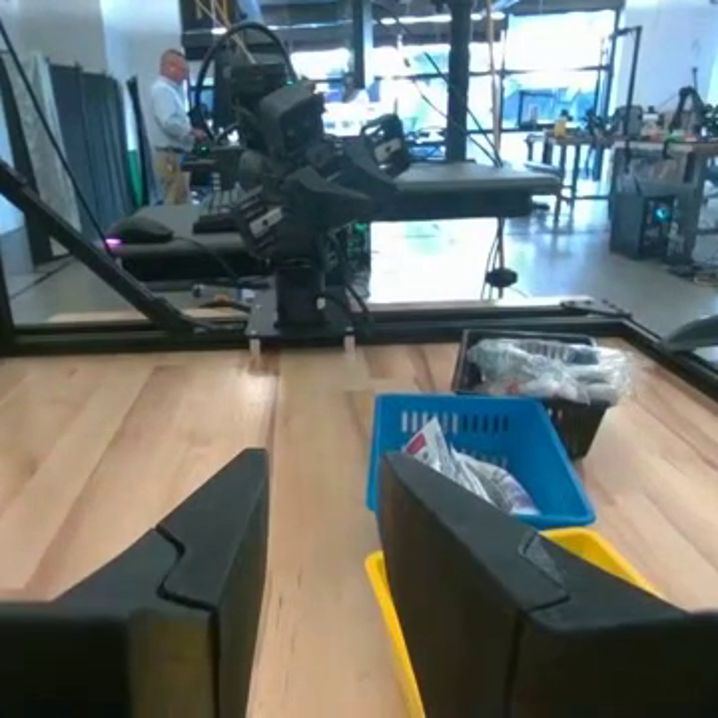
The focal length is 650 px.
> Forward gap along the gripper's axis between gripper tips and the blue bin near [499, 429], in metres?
0.305 metres
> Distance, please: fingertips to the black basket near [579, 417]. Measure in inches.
16.0 inches
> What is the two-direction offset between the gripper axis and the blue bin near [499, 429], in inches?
right 5.7 inches, then down 5.6 inches
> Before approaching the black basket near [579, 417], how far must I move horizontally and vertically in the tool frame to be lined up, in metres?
right 0.205 metres, then down 0.141 metres
